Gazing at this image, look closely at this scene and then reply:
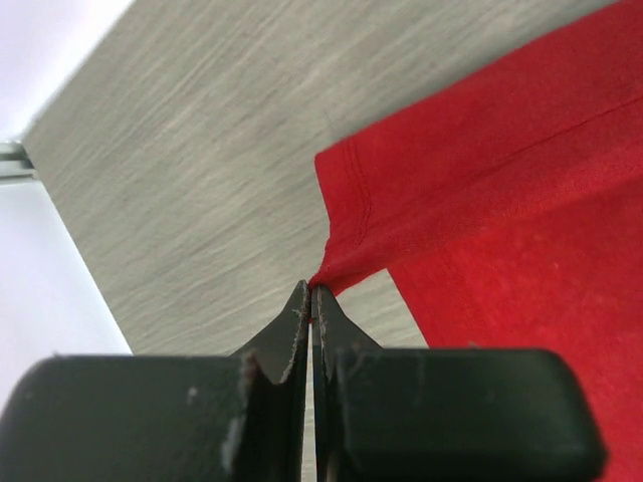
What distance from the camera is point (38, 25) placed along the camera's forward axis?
264 mm

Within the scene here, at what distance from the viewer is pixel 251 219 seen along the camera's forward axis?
10.33 inches

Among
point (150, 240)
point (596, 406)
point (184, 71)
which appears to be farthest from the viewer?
point (150, 240)

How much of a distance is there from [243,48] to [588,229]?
0.684ft

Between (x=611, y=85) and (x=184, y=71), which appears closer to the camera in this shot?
(x=611, y=85)

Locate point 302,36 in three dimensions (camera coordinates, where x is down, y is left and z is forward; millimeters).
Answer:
(-115, 11, 218)

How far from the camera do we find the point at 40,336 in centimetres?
34.8

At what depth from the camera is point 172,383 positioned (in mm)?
32

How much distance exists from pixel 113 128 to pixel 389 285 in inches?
9.29

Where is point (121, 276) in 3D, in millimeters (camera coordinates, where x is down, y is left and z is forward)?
(28, 171, 333)

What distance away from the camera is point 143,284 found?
12.73 inches

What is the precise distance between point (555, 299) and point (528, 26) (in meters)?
0.126

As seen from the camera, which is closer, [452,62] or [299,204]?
[452,62]

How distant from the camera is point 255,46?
23.1 centimetres

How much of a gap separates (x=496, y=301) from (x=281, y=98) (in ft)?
0.539

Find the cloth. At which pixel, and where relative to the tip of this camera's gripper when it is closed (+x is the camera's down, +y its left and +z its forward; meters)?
(482, 171), offset (-0.053, -0.081, 0.040)

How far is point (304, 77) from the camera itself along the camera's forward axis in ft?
0.735

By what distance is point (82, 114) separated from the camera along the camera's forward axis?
306mm
